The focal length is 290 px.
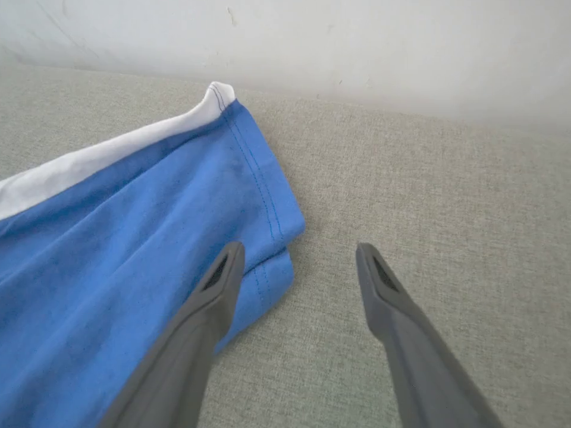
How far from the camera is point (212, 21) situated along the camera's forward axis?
32.1 centimetres

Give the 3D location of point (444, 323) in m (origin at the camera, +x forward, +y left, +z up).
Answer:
(0.148, -0.082, -0.057)

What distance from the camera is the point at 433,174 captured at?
0.198 meters

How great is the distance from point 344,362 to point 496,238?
118mm

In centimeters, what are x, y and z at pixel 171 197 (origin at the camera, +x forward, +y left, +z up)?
(17.2, 6.6, 1.0)

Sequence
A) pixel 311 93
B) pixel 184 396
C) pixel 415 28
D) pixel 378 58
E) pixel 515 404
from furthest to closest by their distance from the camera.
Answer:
pixel 311 93
pixel 378 58
pixel 415 28
pixel 515 404
pixel 184 396

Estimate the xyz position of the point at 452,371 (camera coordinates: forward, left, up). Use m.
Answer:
(0.059, -0.035, -0.033)

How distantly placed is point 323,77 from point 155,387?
0.352 m

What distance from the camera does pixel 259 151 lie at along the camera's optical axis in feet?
0.650

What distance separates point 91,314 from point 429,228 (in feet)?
0.596

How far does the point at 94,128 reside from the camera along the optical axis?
0.790ft

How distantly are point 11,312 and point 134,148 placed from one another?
10.7cm

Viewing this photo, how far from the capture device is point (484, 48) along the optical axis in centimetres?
25.9

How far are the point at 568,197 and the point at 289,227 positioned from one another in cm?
19.2

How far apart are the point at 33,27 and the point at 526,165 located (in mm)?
609

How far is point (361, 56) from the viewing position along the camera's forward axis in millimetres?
305

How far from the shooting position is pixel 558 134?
1.019 feet

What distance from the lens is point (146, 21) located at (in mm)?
345

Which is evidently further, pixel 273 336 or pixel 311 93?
pixel 311 93

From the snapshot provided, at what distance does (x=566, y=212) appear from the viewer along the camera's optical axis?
0.179 m

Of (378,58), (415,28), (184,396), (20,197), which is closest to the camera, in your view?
(184,396)

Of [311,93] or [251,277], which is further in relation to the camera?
[311,93]

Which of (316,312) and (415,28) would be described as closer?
(316,312)
